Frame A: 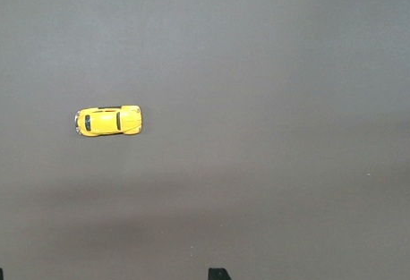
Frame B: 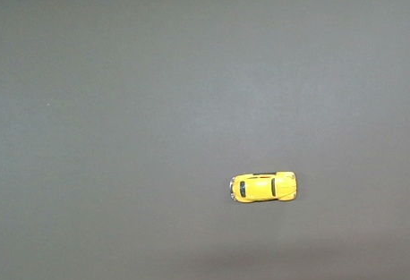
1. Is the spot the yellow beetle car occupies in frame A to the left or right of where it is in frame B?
left
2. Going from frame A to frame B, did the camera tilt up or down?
up
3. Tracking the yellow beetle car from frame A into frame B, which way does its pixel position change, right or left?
right
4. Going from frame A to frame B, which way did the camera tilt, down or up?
up
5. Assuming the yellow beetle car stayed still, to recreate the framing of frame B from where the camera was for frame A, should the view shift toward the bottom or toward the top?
toward the top
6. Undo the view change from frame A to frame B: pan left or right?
right
